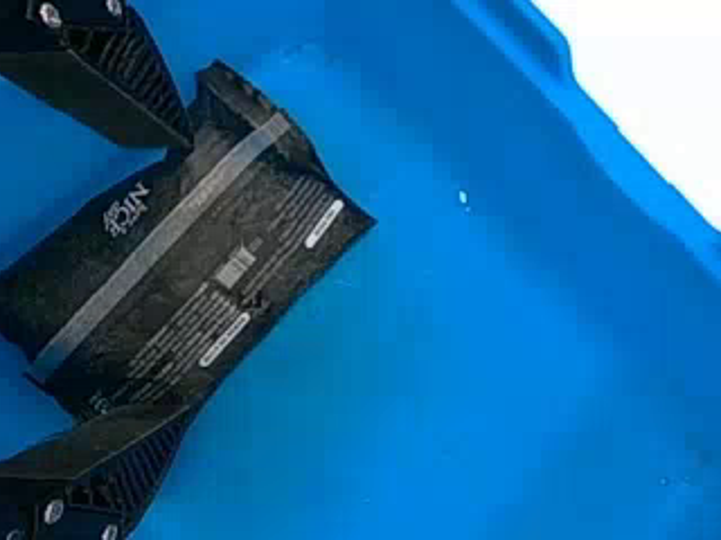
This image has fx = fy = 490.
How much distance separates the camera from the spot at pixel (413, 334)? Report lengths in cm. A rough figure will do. Around 21 centimeters
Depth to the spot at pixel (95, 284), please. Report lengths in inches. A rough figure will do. Around 7 inches
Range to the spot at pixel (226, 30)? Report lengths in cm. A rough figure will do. Around 18 centimeters
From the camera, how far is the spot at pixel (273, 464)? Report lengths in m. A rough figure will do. Around 0.19 meters
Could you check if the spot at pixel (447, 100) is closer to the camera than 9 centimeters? No
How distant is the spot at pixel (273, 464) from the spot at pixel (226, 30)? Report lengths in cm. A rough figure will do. Around 17 centimeters
